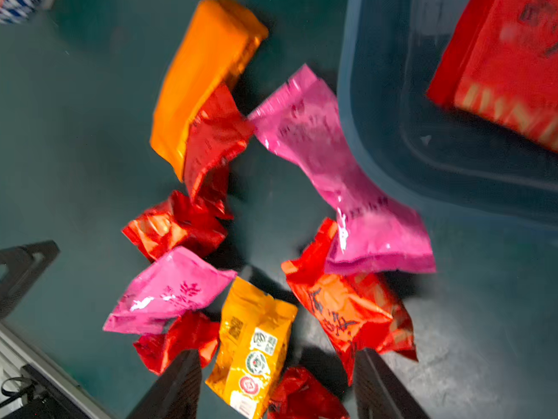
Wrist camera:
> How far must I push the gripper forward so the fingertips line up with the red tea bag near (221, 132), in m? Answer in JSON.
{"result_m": 0.133}
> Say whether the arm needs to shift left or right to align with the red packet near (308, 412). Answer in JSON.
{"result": "right"}
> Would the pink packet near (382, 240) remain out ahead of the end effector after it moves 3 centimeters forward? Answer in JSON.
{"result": true}
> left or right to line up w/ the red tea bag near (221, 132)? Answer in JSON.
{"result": "left"}
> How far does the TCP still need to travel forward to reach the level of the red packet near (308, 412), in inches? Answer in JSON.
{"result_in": 2.0}
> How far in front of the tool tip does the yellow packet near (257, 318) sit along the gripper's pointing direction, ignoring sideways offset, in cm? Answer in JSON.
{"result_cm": 9.0}
